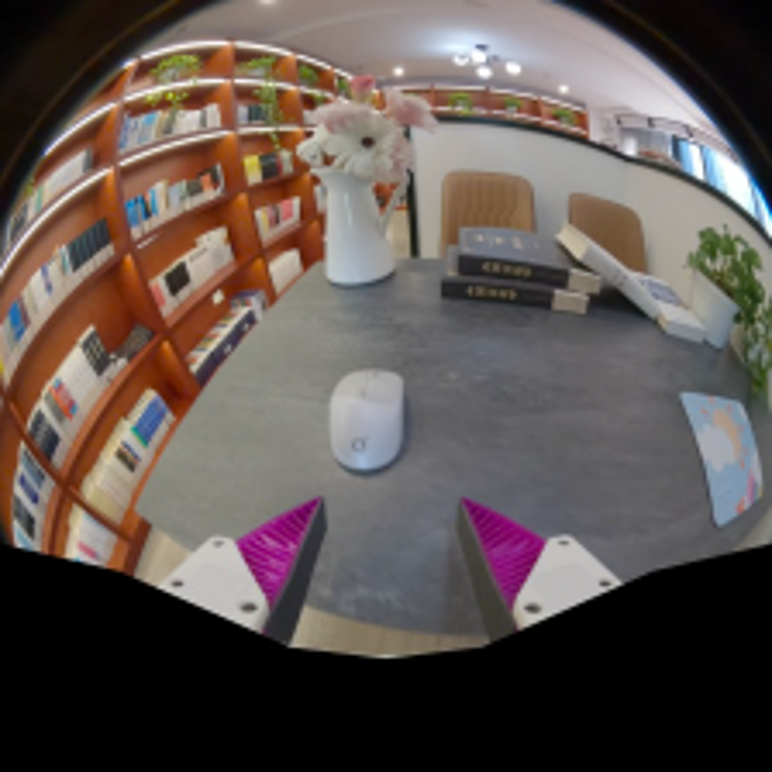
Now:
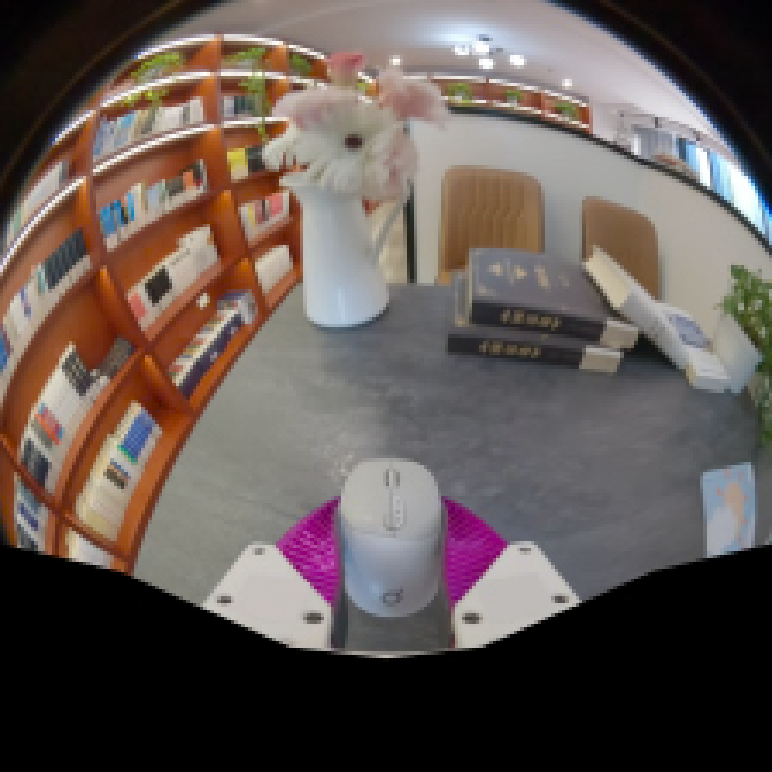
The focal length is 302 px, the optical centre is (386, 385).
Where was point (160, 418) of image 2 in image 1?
[173, 405]
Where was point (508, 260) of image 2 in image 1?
[490, 233]
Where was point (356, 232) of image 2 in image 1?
[369, 210]
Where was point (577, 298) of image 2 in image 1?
[546, 255]
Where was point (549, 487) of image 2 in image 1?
[527, 378]
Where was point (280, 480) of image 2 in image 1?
[307, 377]
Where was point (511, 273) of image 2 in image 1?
[491, 240]
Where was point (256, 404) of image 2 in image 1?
[287, 334]
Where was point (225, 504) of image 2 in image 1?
[257, 399]
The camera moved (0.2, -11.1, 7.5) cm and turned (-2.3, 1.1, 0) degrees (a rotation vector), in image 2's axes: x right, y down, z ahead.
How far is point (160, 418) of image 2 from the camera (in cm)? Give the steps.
In image 1: (173, 405)
Lens distortion: too large to triangulate
Depth by eye ≈ 120.2 cm
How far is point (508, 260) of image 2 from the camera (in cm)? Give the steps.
In image 1: (490, 233)
Lens distortion: too large to triangulate
Depth by eye ≈ 38.8 cm
